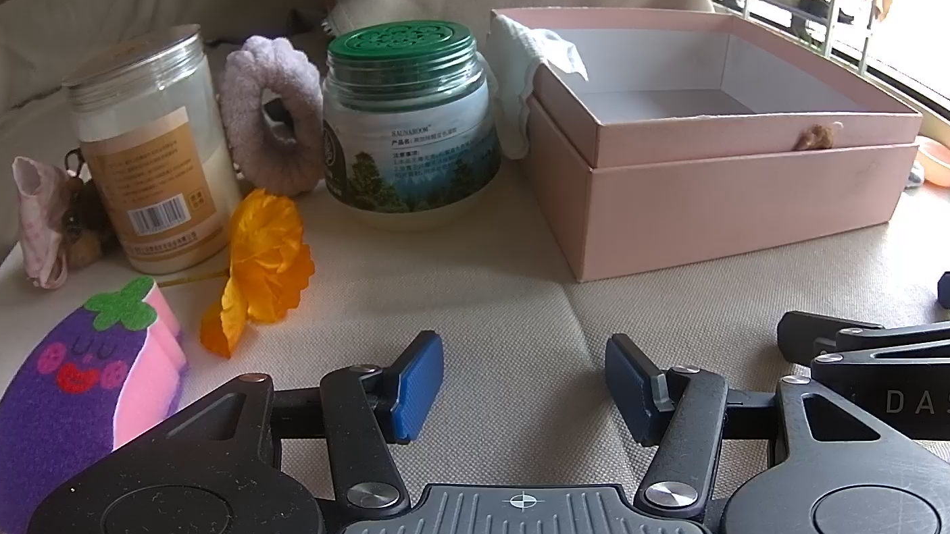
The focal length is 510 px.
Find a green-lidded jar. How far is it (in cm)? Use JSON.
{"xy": [412, 147], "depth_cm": 19.4}
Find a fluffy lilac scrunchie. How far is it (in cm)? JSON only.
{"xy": [284, 166], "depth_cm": 23.0}
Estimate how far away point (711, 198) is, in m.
0.19
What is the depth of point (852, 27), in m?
1.68
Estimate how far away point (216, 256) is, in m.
0.20
